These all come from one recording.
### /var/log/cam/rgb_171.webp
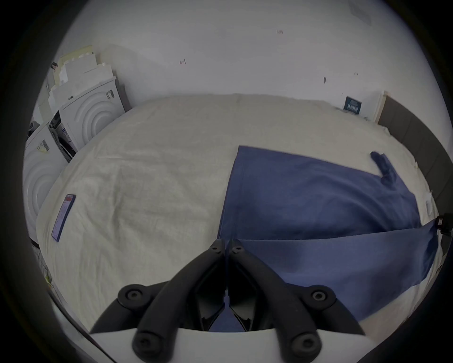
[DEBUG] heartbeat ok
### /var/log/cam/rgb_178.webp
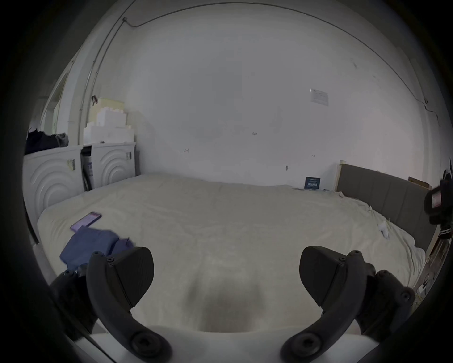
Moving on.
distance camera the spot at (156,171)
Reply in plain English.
Its depth is about 133.6 centimeters.

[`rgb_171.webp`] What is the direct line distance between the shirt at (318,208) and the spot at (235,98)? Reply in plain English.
I get 63.2 centimeters.

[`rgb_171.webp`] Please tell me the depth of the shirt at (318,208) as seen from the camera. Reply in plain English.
Roughly 18.1 centimeters.

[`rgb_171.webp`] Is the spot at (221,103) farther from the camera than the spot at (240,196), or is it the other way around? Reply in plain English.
That would be the spot at (221,103).

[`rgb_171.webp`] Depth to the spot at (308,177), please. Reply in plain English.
The camera is 22.0 centimeters from the spot at (308,177).

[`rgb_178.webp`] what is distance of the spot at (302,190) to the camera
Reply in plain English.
Around 102.7 centimeters.

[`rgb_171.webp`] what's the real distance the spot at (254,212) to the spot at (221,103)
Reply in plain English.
I get 53.7 centimeters.

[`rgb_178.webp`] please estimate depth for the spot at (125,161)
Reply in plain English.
Roughly 106.4 centimeters from the viewpoint.

